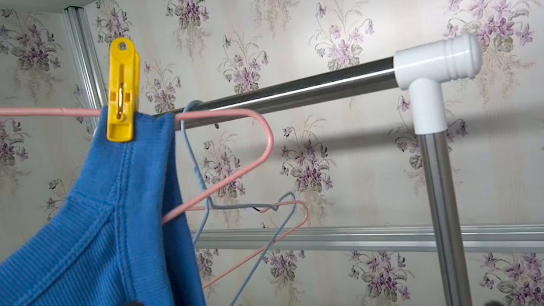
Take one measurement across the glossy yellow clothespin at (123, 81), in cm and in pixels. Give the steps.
Real span ~ 5.5 cm
Opposite edges: (121, 141), (126, 38)
Span in pixels = sqrt((126 - 121)**2 + (141 - 38)**2) = 103 px
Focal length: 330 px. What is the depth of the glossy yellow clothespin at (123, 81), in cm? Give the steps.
Depth = focal length * real span / span in pixels = 330 * 5.5 / 103 = 17.6 cm
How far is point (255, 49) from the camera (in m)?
0.665
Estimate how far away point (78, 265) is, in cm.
16.3
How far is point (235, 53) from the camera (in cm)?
68.4
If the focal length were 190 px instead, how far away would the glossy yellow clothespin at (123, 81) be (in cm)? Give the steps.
Depth = focal length * real span / span in pixels = 190 * 5.5 / 103 = 10.1 cm
